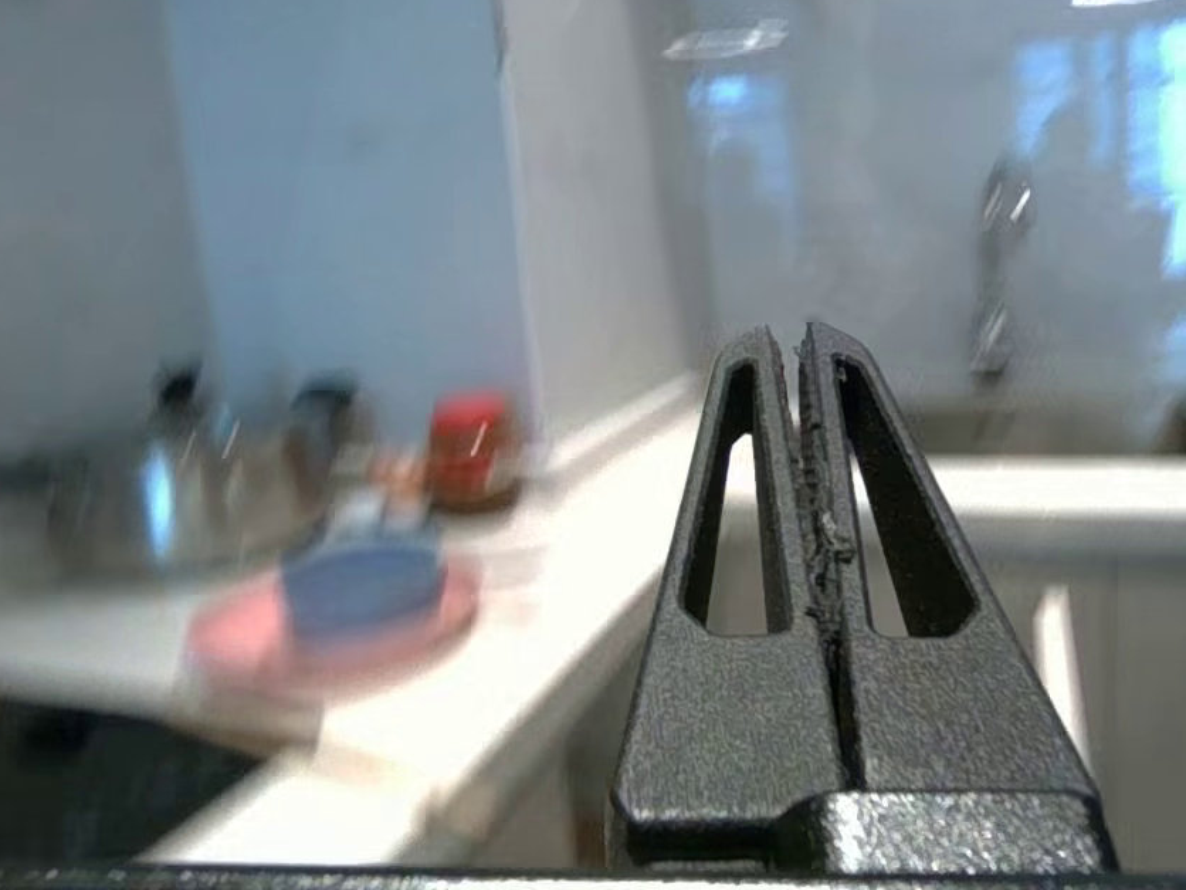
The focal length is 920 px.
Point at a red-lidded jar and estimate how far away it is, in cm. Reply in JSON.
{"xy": [474, 440], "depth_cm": 91.3}
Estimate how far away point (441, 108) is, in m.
0.94
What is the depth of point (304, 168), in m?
1.01
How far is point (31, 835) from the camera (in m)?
0.46
